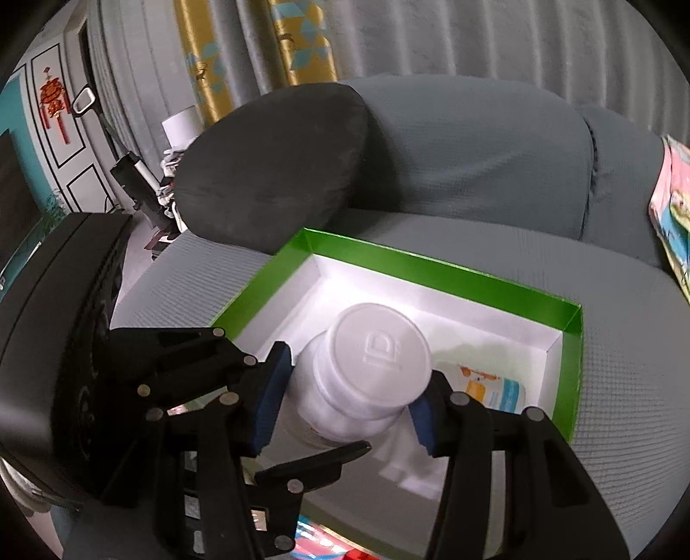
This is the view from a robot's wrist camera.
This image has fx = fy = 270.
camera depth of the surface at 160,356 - 107mm
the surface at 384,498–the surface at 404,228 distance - 325mm
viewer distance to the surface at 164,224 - 1133mm
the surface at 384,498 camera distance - 143mm
